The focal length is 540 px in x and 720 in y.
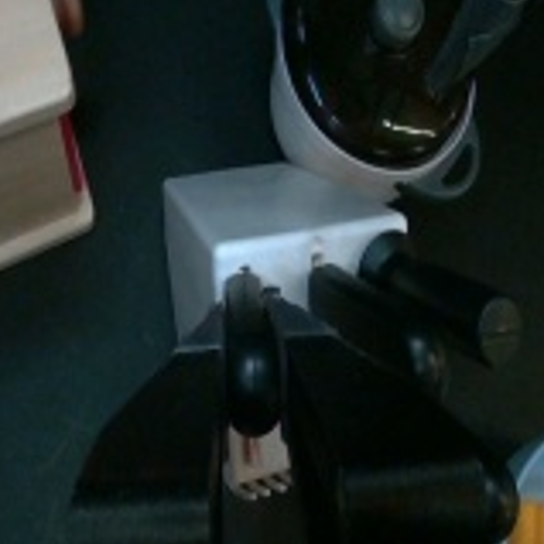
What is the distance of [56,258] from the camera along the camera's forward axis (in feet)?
0.972

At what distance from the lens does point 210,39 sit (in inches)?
13.71

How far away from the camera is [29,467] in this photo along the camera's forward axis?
27.0 centimetres

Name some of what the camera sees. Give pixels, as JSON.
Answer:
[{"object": "white knife block", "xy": [254, 227]}, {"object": "cleaver", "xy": [248, 419]}, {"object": "black lidded pot", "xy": [388, 63]}]

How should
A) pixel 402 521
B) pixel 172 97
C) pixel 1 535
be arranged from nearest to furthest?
1. pixel 402 521
2. pixel 1 535
3. pixel 172 97

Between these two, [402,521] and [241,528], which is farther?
[241,528]

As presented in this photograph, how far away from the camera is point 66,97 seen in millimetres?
205

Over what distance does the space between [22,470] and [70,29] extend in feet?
0.590

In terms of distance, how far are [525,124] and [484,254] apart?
0.086 meters

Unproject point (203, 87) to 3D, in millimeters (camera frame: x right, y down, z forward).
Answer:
(-44, -89, 340)

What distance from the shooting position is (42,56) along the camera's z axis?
8.07 inches

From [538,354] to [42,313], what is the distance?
0.299 meters

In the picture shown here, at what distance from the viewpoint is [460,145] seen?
0.347 meters

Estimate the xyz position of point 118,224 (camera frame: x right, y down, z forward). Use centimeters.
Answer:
(-9.0, -2.1, 30.8)

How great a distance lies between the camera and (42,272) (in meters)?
0.293

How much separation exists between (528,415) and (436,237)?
0.317 feet

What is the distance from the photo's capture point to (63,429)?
0.278 metres

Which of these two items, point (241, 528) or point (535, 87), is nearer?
point (241, 528)
